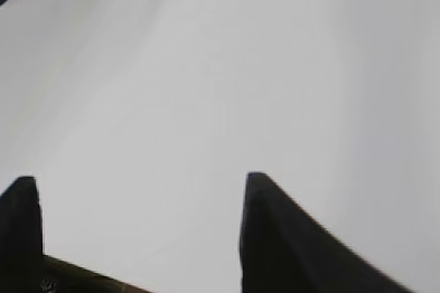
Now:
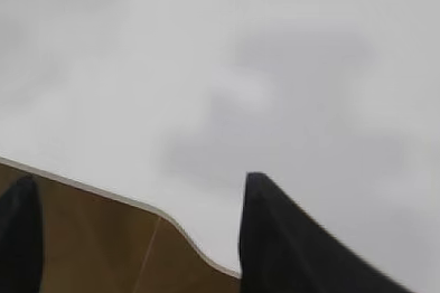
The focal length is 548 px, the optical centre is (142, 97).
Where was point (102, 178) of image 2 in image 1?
[119, 268]
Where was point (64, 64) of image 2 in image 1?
[75, 141]
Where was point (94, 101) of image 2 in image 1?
[108, 184]
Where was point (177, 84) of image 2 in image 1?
[189, 166]
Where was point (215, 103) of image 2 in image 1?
[226, 188]
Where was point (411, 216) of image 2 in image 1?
out of view
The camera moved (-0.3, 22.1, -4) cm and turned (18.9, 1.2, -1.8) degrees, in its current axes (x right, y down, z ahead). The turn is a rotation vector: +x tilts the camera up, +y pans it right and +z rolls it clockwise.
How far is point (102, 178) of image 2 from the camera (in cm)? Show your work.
Same point in image 1: (119, 268)
Lens distortion: small
Without the rotation = (119, 268) rotated by (-18.9, -1.2, 1.8) degrees = (93, 498)
Parallax in y = 498 - 178 = 320 px
Pixels from centre = 498 - 97 = 401 px
Depth = (focal length * move down - pixels from centre * move ahead) / parallax = (548 * 22.1 - 401 * (-4)) / 320 = (12110.8 - (-1604)) / 320 = 13714.8 / 320 = 42.9 cm
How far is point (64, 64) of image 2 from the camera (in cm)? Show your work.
Same point in image 1: (75, 141)
Lens distortion: small
Without the rotation = (75, 141) rotated by (-18.9, -1.2, 1.8) degrees = (52, 333)
Parallax in y = 333 - 64 = 269 px
Pixels from centre = 333 - 97 = 236 px
Depth = (focal length * move down - pixels from centre * move ahead) / parallax = (548 * 22.1 - 236 * (-4)) / 269 = (12110.8 - (-944)) / 269 = 13054.8 / 269 = 48.5 cm
